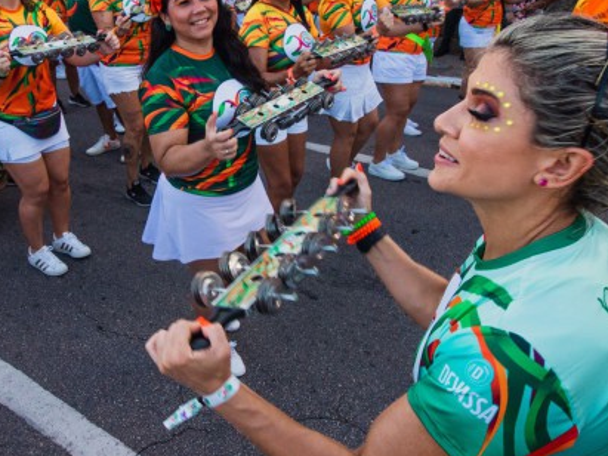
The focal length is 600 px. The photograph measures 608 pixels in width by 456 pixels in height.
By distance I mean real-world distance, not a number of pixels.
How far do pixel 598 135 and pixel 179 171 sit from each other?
1.93m

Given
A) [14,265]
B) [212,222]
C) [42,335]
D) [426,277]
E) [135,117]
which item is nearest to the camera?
[426,277]

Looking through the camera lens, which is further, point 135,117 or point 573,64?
point 135,117

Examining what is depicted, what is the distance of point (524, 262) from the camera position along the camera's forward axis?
1.45 metres

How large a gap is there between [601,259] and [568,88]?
397 millimetres

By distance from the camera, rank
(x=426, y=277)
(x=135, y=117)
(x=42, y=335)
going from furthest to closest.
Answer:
(x=135, y=117) > (x=42, y=335) > (x=426, y=277)

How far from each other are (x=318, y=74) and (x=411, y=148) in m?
3.84

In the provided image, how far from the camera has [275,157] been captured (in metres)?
4.32

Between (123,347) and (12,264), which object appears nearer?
(123,347)

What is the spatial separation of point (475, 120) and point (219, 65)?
2.01 metres

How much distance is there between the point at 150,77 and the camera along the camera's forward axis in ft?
9.78

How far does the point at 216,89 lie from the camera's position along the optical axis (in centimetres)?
305

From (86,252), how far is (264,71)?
6.64ft

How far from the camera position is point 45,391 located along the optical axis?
338cm

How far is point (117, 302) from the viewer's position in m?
4.20

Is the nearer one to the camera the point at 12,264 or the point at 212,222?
the point at 212,222

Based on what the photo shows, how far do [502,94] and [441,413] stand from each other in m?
0.73

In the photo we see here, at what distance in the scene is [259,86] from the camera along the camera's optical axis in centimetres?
335

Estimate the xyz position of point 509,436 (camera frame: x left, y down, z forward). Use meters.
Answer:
(-0.39, 0.40, 1.25)

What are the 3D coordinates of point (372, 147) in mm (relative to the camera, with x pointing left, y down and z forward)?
(-766, -957, 7197)

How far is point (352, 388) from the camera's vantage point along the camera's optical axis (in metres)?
3.51

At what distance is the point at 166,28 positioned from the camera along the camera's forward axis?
317 centimetres

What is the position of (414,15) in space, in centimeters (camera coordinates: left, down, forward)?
(-88, -173, 497)
